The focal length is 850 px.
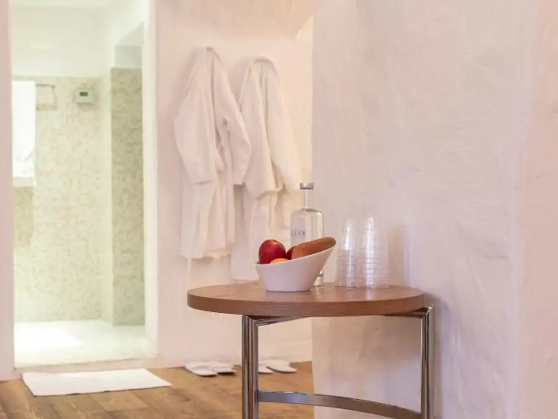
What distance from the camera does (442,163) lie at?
1936mm

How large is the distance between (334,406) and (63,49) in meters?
4.41

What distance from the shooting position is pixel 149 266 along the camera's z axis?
4.19m

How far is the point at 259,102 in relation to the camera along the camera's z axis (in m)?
4.13

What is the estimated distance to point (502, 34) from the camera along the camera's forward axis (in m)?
1.73

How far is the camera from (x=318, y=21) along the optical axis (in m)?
2.53

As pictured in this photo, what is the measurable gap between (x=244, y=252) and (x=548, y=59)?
262cm

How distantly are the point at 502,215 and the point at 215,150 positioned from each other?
7.98ft

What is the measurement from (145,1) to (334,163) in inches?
99.1

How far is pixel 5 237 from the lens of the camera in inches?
148

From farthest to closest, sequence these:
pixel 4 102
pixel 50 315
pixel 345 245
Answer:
pixel 50 315
pixel 4 102
pixel 345 245

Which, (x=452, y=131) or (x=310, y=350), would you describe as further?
(x=310, y=350)

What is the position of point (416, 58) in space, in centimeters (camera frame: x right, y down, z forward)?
(31, -35, 204)

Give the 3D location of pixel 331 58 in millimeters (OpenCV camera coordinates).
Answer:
(144, -423, 2462)

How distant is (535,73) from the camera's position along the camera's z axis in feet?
5.51

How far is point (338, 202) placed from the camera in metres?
2.44

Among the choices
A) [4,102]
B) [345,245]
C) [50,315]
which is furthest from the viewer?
[50,315]

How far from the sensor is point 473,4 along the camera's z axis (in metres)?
1.83

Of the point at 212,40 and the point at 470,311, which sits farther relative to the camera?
the point at 212,40

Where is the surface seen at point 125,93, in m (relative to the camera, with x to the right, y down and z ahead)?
(-1.01, -0.76, 5.55)

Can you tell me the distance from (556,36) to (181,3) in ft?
8.78

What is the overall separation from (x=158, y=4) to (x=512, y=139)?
275cm

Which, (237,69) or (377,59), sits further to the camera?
(237,69)
